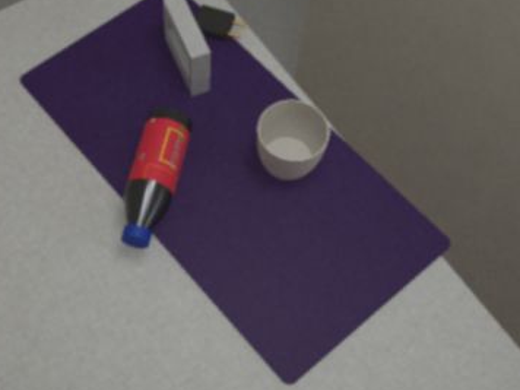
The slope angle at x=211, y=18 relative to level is 0 deg.
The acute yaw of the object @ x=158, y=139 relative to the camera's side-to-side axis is 79 deg.
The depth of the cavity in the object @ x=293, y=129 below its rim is 0.059 m.
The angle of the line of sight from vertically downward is 27 deg.
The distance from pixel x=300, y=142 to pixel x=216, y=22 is 0.186 m.
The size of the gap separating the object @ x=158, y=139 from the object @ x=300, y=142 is 0.075 m.
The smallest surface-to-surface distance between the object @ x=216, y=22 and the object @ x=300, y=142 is 0.136 m.
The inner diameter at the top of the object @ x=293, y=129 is 0.073 m.
